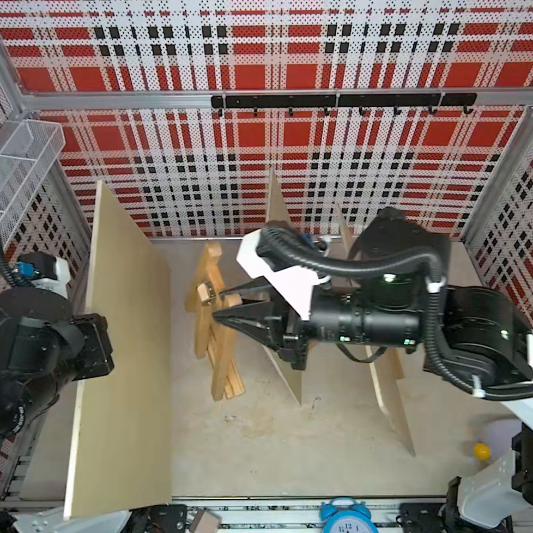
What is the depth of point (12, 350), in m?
0.32
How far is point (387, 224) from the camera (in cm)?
33.4
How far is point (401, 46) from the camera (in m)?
0.84
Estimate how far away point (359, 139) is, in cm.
102.8
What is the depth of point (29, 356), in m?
0.33
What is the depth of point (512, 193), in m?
1.06
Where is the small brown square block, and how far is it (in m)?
(205, 525), 0.736 m
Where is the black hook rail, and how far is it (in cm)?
(432, 101), 90.9 cm
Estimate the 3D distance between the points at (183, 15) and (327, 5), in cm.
28.6
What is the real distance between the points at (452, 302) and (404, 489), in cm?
60.3
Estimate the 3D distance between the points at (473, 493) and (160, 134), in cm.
98.0
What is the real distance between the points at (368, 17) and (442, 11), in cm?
14.6
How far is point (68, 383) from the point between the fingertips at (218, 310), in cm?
17.6
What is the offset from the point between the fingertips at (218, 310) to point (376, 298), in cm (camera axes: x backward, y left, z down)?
10.6, -14.3, -1.9
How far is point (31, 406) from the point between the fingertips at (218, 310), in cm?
19.3
